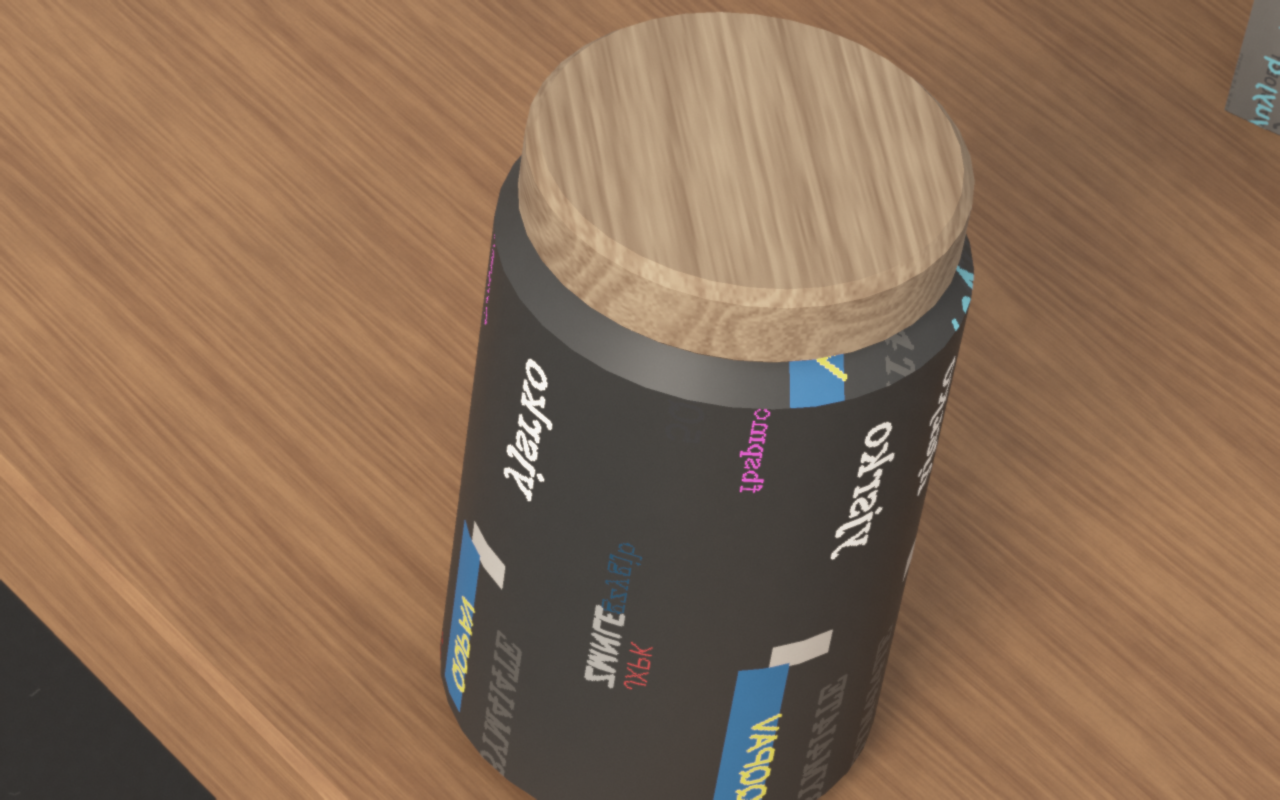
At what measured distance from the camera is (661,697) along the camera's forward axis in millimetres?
694

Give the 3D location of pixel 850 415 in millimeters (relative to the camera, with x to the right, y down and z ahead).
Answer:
(32, 2, 657)

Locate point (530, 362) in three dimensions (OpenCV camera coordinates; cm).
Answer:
(-1.7, -0.6, 66.6)

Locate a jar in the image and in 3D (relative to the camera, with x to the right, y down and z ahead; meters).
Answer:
(704,412), at (0.010, 0.002, 0.651)

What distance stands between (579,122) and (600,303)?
1.24 inches

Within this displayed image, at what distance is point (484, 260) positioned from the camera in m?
0.83

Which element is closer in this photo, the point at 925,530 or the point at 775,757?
the point at 775,757

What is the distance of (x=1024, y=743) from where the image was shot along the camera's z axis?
2.465 ft

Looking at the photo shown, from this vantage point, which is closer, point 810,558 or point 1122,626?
point 810,558

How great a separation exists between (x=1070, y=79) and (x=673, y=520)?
0.834ft

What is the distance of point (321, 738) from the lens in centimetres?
73.3

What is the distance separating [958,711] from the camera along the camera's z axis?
75.5cm

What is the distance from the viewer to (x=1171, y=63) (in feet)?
2.95

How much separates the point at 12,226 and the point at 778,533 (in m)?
0.21

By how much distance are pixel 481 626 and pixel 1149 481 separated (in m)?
0.16

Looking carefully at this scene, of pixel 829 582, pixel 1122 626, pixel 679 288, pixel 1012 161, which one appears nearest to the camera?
pixel 679 288

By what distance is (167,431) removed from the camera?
2.568 feet

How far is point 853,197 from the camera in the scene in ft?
2.16
